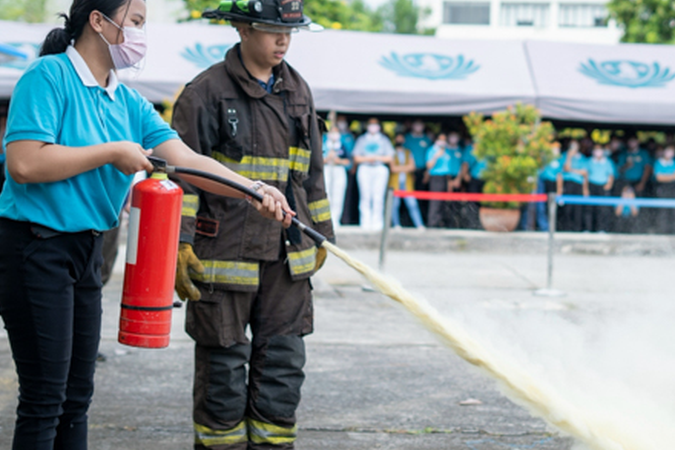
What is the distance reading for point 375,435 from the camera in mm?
5083

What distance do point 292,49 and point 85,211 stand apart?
14064 mm

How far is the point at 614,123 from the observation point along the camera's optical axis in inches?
672

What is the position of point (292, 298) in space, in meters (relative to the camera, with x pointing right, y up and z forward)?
(-0.19, -0.32, 4.43)

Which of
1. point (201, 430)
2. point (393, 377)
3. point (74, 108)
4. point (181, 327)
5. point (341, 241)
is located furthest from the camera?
point (341, 241)

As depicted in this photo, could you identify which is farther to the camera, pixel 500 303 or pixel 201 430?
pixel 500 303

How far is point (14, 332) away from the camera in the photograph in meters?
3.22

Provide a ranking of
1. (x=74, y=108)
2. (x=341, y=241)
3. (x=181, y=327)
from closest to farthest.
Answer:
(x=74, y=108) < (x=181, y=327) < (x=341, y=241)

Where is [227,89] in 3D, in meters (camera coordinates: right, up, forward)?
(-0.46, 0.57, 4.39)

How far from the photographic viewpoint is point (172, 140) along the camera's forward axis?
11.9 ft

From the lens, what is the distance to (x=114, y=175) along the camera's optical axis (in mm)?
3331

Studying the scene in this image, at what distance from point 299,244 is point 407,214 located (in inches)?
539

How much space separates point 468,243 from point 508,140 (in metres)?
1.77

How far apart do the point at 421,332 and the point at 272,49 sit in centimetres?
432

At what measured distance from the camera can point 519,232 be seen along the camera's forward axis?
16048 millimetres

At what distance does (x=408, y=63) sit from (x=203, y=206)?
13446mm

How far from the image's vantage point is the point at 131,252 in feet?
11.3

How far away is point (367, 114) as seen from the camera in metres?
18.2

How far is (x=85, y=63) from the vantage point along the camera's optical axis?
10.9ft

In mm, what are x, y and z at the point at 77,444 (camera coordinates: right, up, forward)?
(-878, -745, 3556)

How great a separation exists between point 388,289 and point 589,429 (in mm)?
838

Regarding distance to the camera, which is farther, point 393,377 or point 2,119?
point 2,119

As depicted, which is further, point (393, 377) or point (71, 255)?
point (393, 377)
